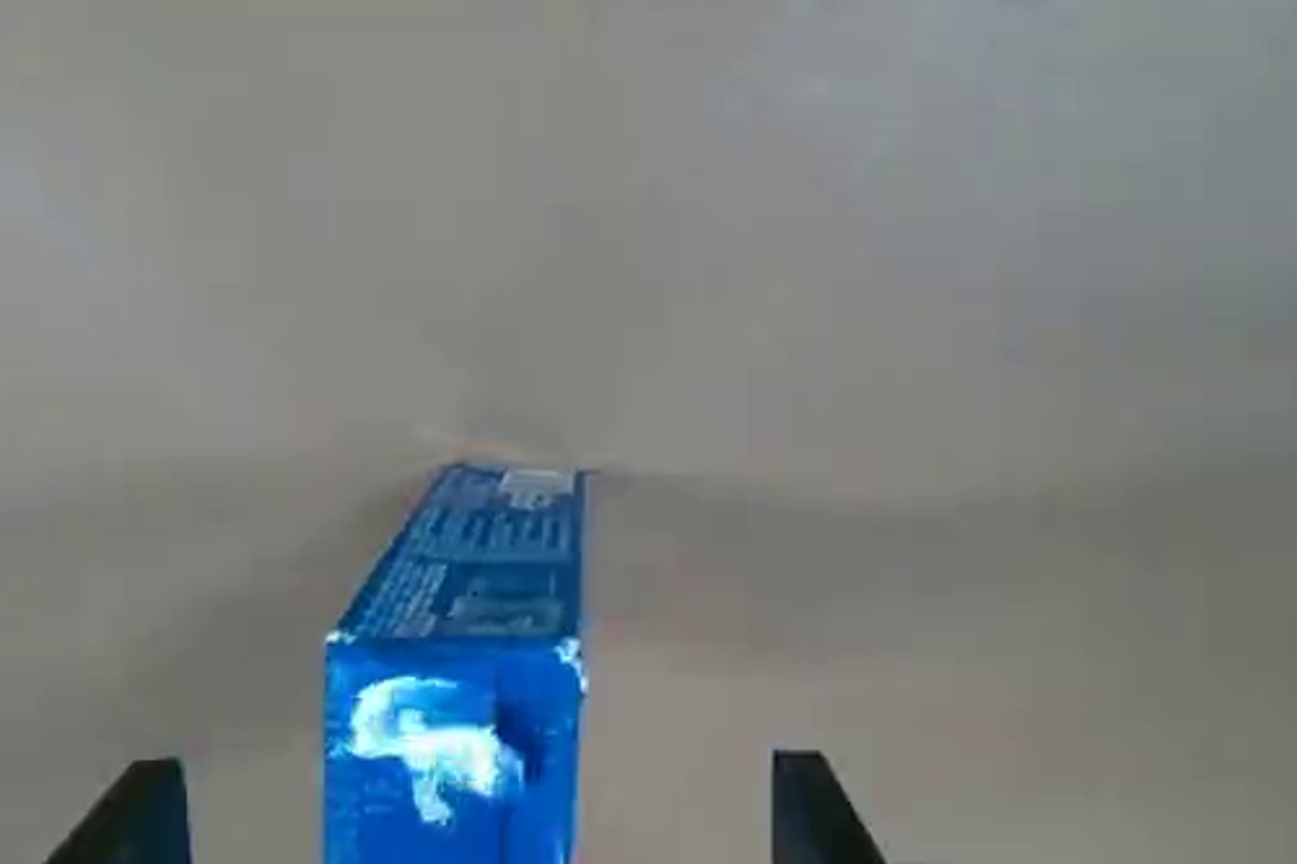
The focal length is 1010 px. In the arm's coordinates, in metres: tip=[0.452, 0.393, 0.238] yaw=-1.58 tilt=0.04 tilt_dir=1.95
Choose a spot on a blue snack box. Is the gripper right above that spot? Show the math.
Blue snack box: at (460, 691)
Going straight down, the gripper lands at: (520, 601)
Gap right in the picture ≈ -0.011 m
Gap up in the picture ≈ -0.013 m
Picture right, in the arm's axes = (cos(yaw), sin(yaw)) = (cos(-1.58), sin(-1.58)) = (-0.009, -1.000)
Picture up, in the arm's axes = (-sin(yaw), cos(yaw)) = (1.000, -0.009)
Move = gap right × picture right + gap up × picture up = -0.011 × (-0.009, -1.000) + (-0.013) × (1.000, -0.009) = (-0.013, 0.011) m
Target = tip + move = (0.452, 0.393) + (-0.013, 0.011) = (0.439, 0.404) m
Length of the move = √((-0.013)² + 0.011²) = 0.017 m
Lined up (within 0.02 m)? 0.017 < 0.02, so yes
